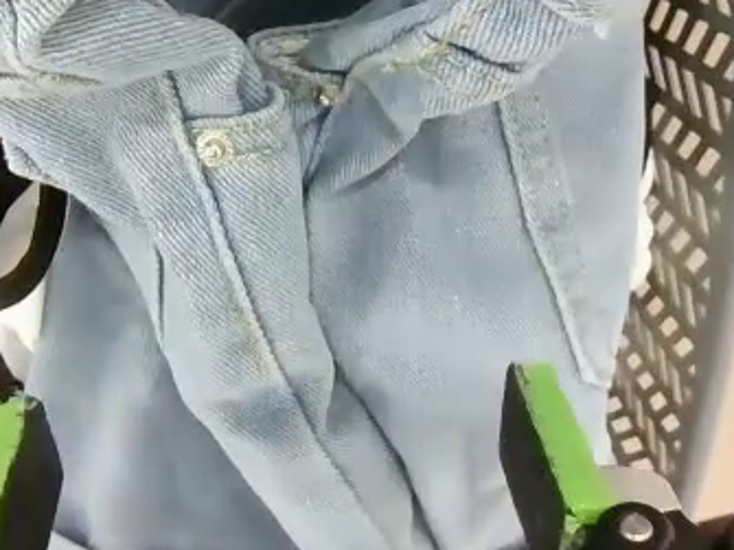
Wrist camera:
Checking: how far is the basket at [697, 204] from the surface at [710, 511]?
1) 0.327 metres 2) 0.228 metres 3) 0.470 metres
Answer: 1)
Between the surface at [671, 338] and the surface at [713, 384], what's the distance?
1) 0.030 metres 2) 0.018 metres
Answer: 1)
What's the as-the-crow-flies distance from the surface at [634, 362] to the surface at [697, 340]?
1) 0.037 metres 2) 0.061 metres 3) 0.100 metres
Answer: 2)
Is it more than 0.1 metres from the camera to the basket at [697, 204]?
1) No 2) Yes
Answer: 2)
